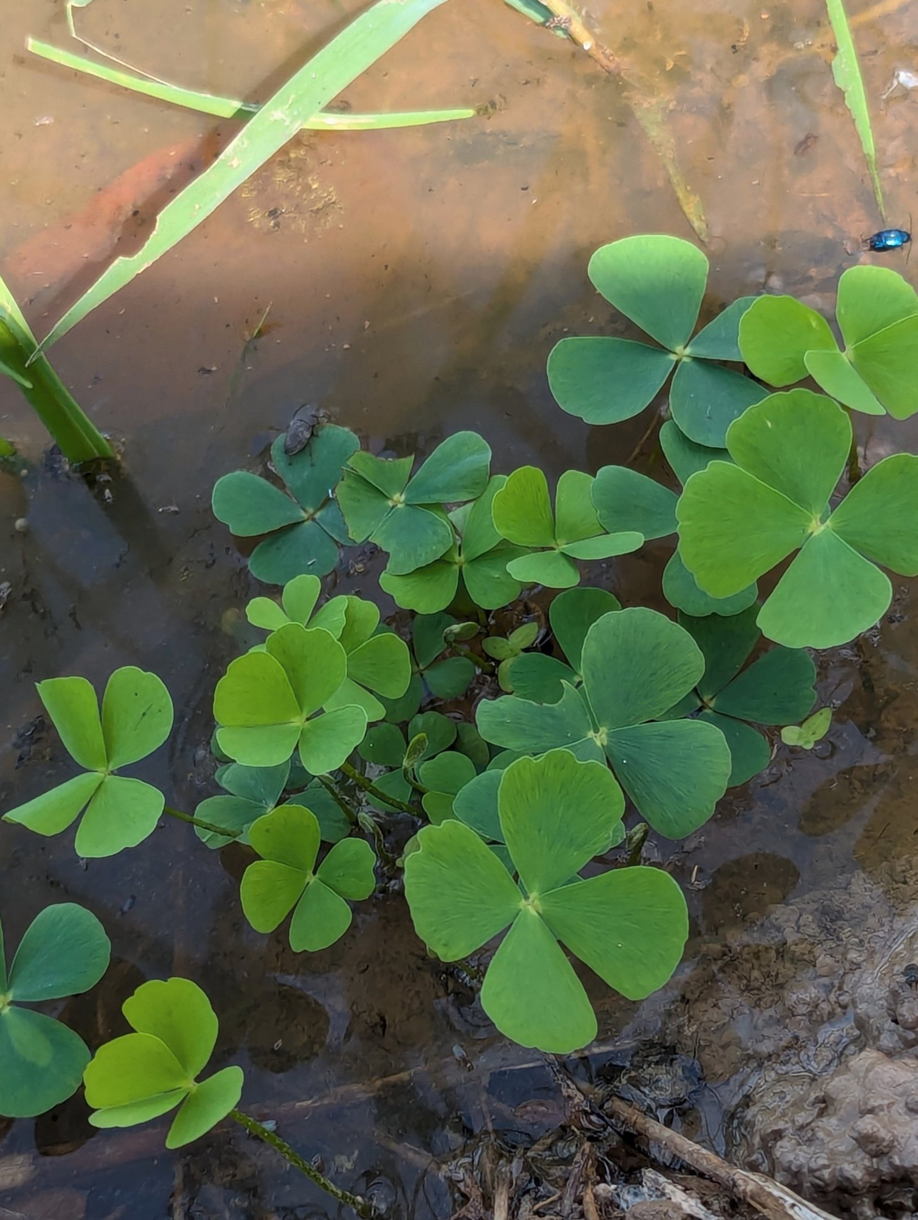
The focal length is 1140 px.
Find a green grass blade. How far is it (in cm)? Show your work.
Location: (234, 104)
Endpoints: (26, 45), (472, 115)
Size in pixels = √((472 − 26)² + (115 − 45)²) = 451 px
True size ≈ 6.9 cm
Depth = focal length × true size ÷ size in pixels = 1140 × 6.9 ÷ 451 = 17.4 cm
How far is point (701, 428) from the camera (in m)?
0.145
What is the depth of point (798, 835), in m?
0.142
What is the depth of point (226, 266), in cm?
17.1
